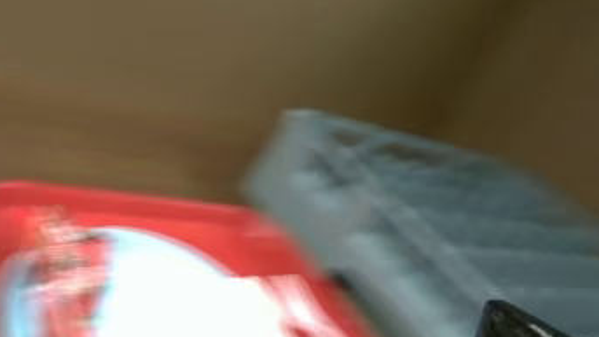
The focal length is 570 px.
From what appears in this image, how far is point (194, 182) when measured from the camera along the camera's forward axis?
58.4 centimetres

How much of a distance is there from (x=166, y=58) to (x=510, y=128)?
0.62 m

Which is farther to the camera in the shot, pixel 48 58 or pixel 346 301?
pixel 48 58

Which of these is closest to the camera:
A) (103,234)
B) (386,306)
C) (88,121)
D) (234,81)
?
(103,234)

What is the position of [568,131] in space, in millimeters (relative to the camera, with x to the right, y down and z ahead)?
(416, -60, 967)

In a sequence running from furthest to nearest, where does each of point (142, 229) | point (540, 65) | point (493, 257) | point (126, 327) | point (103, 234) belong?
1. point (540, 65)
2. point (493, 257)
3. point (142, 229)
4. point (103, 234)
5. point (126, 327)

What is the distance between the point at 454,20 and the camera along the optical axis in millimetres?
938

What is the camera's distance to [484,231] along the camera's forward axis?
75.2cm

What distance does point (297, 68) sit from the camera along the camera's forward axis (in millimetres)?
807

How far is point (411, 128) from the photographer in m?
1.04

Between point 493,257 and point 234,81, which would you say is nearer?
point 493,257

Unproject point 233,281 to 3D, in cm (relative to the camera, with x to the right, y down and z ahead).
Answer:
(-5.3, 8.9, 44.8)

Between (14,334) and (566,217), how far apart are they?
2.687 ft

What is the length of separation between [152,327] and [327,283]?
0.20 meters

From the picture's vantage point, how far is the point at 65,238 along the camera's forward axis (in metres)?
0.36

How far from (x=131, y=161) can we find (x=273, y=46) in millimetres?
289

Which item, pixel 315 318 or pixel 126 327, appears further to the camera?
pixel 315 318

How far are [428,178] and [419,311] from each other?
34.6 centimetres

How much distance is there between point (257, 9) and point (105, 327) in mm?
472

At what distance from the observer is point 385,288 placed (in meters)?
0.50

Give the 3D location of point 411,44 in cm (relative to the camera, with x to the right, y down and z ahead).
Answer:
(17.0, -19.4, 91.2)

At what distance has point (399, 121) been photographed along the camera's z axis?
101.5cm

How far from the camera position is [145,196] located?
1.565 ft
